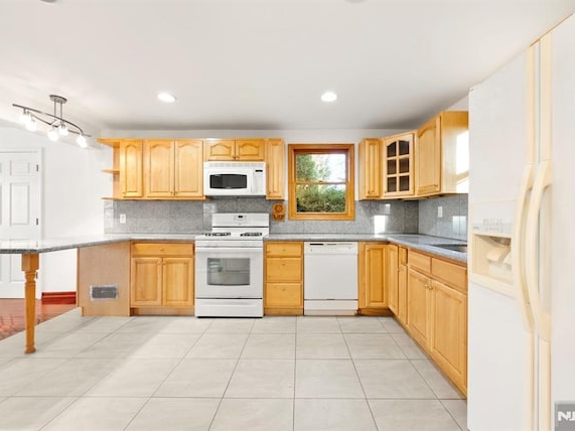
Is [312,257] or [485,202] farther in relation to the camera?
[312,257]

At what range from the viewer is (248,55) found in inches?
88.2

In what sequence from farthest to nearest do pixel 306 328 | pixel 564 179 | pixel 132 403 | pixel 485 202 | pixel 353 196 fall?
1. pixel 353 196
2. pixel 306 328
3. pixel 132 403
4. pixel 485 202
5. pixel 564 179

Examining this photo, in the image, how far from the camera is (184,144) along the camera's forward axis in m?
3.81

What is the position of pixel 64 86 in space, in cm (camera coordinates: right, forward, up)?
(-201, 279, 117)

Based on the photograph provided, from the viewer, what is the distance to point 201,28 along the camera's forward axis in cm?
194

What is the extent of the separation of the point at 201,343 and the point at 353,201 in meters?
2.50

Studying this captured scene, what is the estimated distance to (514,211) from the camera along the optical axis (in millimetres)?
1099

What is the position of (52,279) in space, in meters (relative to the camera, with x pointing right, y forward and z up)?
(-3.13, 4.13, -0.86)

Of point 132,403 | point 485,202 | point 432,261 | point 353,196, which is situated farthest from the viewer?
point 353,196

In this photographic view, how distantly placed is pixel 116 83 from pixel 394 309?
3457 mm

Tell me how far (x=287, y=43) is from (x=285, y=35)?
9 centimetres

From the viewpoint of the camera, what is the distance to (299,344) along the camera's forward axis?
106 inches

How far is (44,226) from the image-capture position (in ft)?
13.6

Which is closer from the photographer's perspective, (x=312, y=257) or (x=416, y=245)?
(x=416, y=245)

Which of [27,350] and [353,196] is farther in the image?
[353,196]

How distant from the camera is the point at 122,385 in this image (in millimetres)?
2070

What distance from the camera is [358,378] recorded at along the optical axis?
2.12 meters

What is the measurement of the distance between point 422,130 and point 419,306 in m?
1.68

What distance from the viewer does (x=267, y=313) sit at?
3516 millimetres

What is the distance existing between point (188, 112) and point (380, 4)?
2.41 m

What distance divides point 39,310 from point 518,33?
5.41 metres

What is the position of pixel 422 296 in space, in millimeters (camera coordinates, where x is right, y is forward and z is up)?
(1103, 2434, -661)
